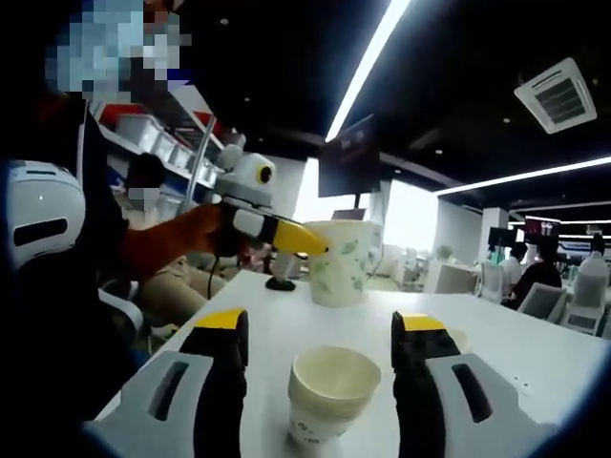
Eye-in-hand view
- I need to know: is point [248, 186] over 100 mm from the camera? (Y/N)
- Y
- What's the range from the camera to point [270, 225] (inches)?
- 7.6 in
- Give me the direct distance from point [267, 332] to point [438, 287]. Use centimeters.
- 397.3 cm
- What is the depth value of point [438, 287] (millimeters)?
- 3283 mm
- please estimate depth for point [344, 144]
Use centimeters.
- 101.8 cm
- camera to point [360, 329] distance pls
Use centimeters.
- 43.1 cm
